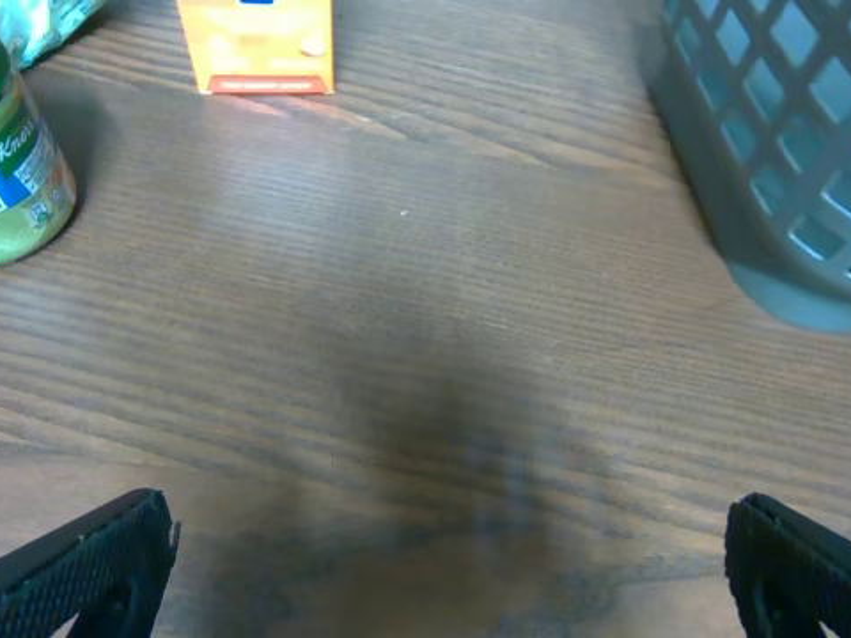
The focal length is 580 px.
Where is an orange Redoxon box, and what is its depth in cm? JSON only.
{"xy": [259, 41], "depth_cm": 27.0}
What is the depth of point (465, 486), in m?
0.199
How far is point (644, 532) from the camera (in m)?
0.199
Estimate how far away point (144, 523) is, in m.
0.088
